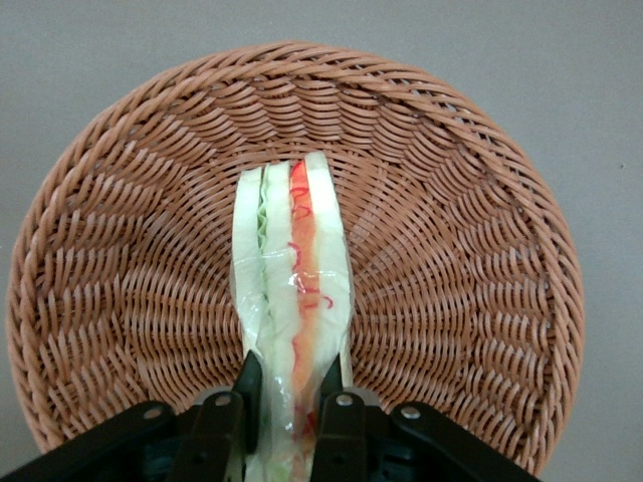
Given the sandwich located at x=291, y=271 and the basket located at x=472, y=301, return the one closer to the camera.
Looks like the sandwich.
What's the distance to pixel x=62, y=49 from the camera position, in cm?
The camera is 23.2 cm from pixel x=62, y=49.
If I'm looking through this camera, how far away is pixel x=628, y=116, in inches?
I'd say 9.3 in.
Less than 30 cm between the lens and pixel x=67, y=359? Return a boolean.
true
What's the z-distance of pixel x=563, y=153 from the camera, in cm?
Roughly 24.0 cm.
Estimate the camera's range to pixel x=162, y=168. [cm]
Roughly 21.4 cm from the viewpoint.
